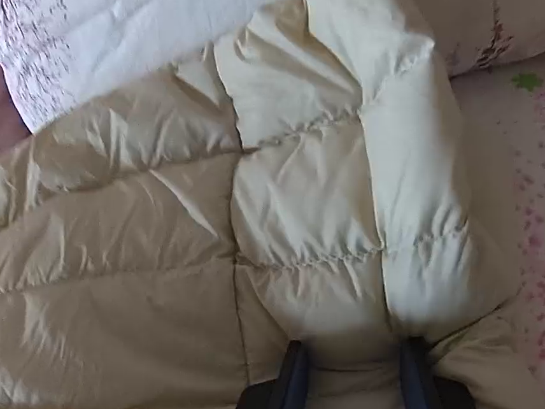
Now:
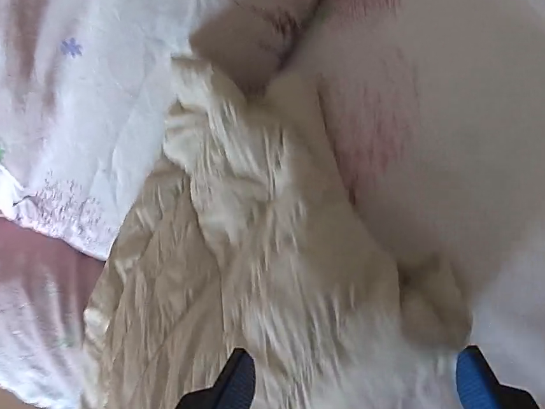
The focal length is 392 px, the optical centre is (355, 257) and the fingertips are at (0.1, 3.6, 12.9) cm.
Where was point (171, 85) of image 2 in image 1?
out of view
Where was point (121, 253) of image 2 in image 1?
[51, 153]
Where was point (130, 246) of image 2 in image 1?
[71, 157]
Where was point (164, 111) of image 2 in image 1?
[268, 3]
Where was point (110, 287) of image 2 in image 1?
[5, 190]
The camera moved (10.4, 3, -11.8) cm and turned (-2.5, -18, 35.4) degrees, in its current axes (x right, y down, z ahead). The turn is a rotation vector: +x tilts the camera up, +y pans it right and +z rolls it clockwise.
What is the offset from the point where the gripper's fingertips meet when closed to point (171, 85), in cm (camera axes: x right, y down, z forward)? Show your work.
Same point in image 1: out of view, so can't triangulate
Estimated depth ≈ 26.2 cm
Right of the camera ≈ -14.5 cm
Down from the camera ≈ -13.6 cm
From the fingertips = (right, down, depth) − fingertips = (-14.5, -13.6, 26.2) − (0.1, 3.6, 12.9) = (-14.6, -17.2, 13.3) cm
Between the fingers? no
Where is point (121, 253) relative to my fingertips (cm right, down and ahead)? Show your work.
Same point in image 1: (51, 153)
Lens distortion: significant, but it mostly cancels in the depth
With the camera's turn undone = (51, 153) rotated by (2.5, 18, -35.4) degrees = (201, 285)
Disparity in x = 201 − 121 = 80 px
Pixels from centre = 201 − 355 = -154 px
Depth = (focal length × move right − pixels from centre × move ahead) ÷ disparity = (392 × 10.4 − (-154) × (-11.8)) ÷ 80 = (4076.8 − 1817.2) ÷ 80 = 2259.6 ÷ 80 = 28.2 cm
Right of the camera ≈ -19.3 cm
Down from the camera ≈ -0.4 cm
From the fingertips = (right, down, depth) − fingertips = (-19.3, -0.4, 28.2) − (0.1, 3.6, 12.9) = (-19.4, -4.0, 15.3) cm
Between the fingers? no
